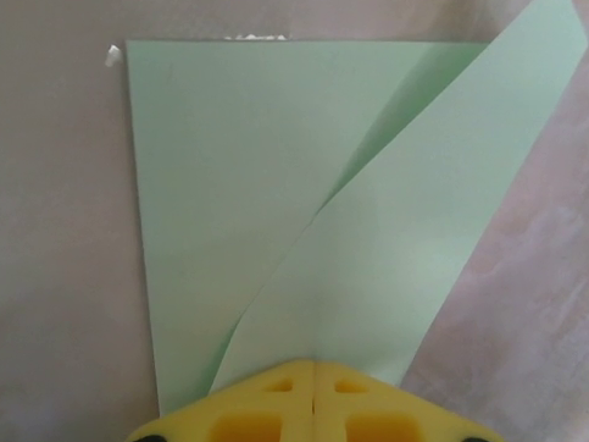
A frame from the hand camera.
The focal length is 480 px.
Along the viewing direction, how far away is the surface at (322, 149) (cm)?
approx. 7.5 cm
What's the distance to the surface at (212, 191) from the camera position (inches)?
approx. 2.7 in
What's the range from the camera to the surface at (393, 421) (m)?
approx. 0.071 m
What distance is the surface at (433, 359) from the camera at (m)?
approx. 0.116 m
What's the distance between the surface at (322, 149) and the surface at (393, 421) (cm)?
approx. 4.2 cm
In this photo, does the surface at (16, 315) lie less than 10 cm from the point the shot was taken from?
yep
